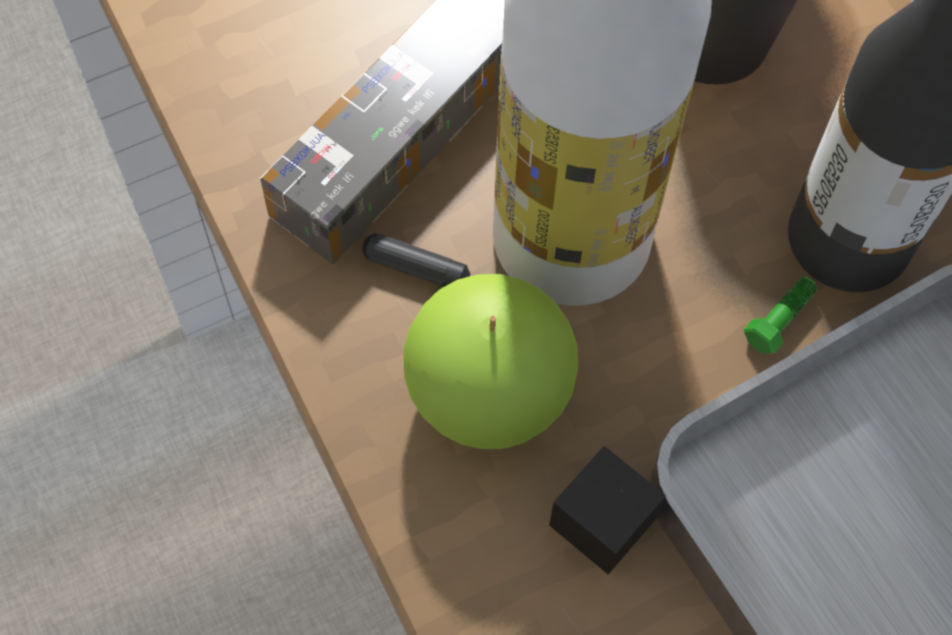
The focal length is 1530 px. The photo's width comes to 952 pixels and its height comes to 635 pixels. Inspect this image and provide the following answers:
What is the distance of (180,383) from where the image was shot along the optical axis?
5.597 ft

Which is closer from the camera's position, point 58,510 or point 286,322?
point 286,322

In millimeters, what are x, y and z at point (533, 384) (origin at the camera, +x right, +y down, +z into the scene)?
(24, 28, 633)

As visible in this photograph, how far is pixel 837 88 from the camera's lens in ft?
2.514

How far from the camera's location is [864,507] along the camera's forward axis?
0.673 meters

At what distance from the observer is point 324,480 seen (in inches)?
65.40

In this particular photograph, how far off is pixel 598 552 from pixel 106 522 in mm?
1094

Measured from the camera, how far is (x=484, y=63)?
72.5cm

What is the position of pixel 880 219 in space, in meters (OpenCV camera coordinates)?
(0.173, -0.042, 0.655)

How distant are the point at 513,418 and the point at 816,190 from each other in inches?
6.76

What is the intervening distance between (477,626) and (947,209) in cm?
30.4

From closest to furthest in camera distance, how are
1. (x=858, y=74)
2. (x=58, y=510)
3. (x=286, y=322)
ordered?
(x=858, y=74) → (x=286, y=322) → (x=58, y=510)

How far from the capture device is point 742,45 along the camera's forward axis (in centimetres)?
72.8

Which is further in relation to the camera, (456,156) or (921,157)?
(456,156)

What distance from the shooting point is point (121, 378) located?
5.602 feet

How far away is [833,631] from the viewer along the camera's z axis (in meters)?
0.650

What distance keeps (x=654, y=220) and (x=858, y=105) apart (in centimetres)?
10.7

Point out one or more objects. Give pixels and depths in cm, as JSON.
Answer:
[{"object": "bolt", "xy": [778, 317], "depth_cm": 70.0}, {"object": "block", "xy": [606, 509], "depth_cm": 63.9}]
